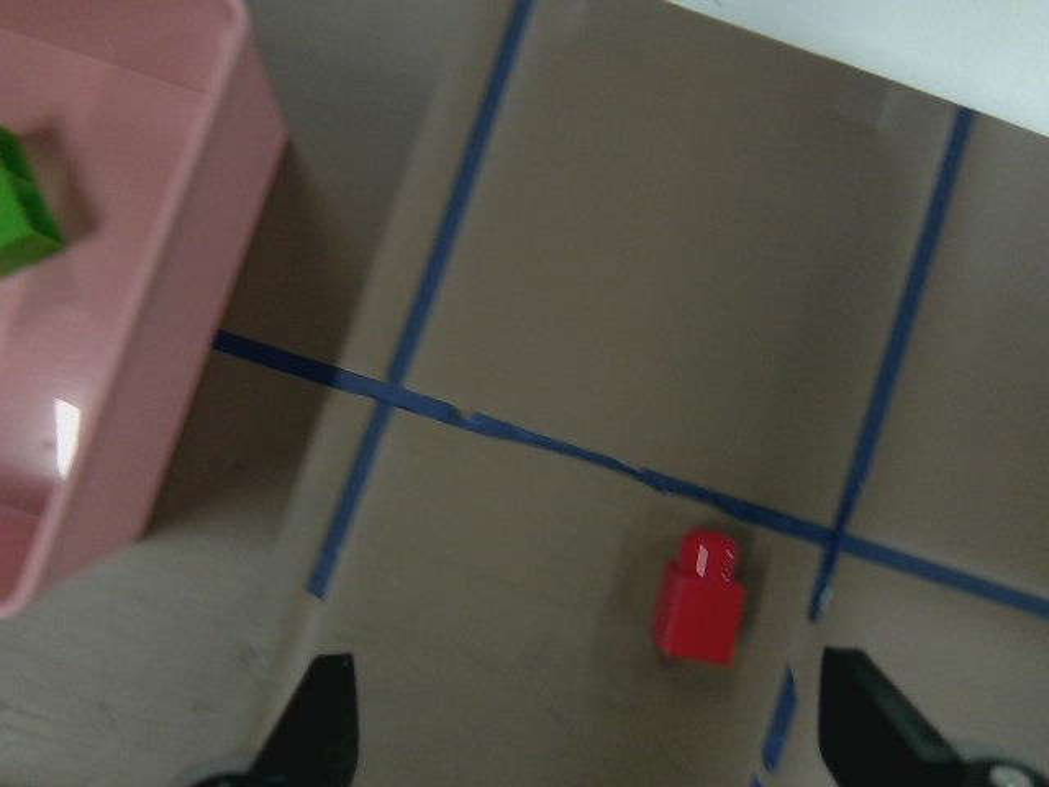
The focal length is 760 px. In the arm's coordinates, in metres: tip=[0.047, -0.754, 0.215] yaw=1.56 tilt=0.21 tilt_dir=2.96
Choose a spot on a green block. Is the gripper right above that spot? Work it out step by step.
Green block: at (30, 236)
Going straight down, the gripper lands at: (540, 563)
Gap right in the picture ≈ -0.231 m
Gap up in the picture ≈ 0.153 m
Picture right, in the arm's axes = (cos(yaw), sin(yaw)) = (cos(1.56), sin(1.56)) = (0.011, 1.000)
Picture up, in the arm's axes = (-sin(yaw), cos(yaw)) = (-1.000, 0.011)
Move = gap right × picture right + gap up × picture up = -0.231 × (0.011, 1.000) + 0.153 × (-1.000, 0.011) = (-0.156, -0.229) m
New position = tip + move = (0.047, -0.754) + (-0.156, -0.229) = (-0.109, -0.983) m
Length of the move = √((-0.156)² + (-0.229)²) = 0.277 m
Lined up (within 0.02 m)? 0.277 ≥ 0.02, so no
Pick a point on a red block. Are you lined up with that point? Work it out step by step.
Red block: at (700, 597)
Going straight down, the gripper lands at: (540, 563)
Gap right in the picture ≈ 0.073 m
Gap up in the picture ≈ -0.015 m
Picture right, in the arm's axes = (cos(yaw), sin(yaw)) = (cos(1.56), sin(1.56)) = (0.011, 1.000)
Picture up, in the arm's axes = (-sin(yaw), cos(yaw)) = (-1.000, 0.011)
Move = gap right × picture right + gap up × picture up = 0.073 × (0.011, 1.000) + (-0.015) × (-1.000, 0.011) = (0.016, 0.073) m
New position = tip + move = (0.047, -0.754) + (0.016, 0.073) = (0.063, -0.681) m
Length of the move = √(0.016² + 0.073²) = 0.075 m
Lined up (within 0.02 m)? 0.075 ≥ 0.02, so no
